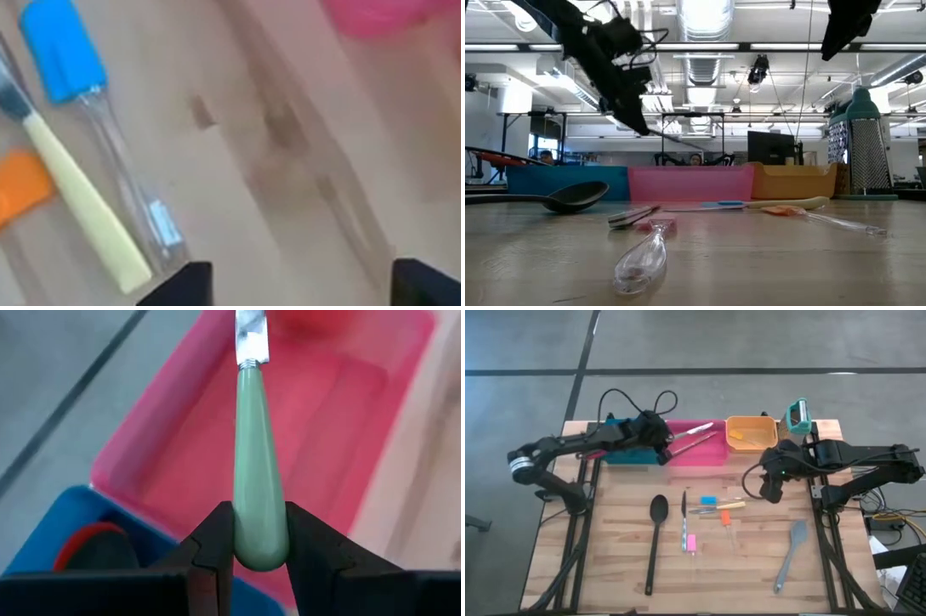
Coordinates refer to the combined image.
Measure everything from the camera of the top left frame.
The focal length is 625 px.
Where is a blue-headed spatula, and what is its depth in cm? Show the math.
Position in the image: (60, 39)
Opposite edges: (37, 1), (160, 264)
Span in pixels = √((160 − 37)² + (264 − 1)²) = 290 px
Real span ≈ 16.2 cm
Distance = focal length × real span / span in pixels = 625 × 16.2 / 290 = 34.9 cm
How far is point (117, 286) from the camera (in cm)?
32.6
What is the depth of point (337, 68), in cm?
36.3
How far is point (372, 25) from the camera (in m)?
0.336
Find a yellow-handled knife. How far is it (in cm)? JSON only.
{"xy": [84, 211], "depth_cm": 32.5}
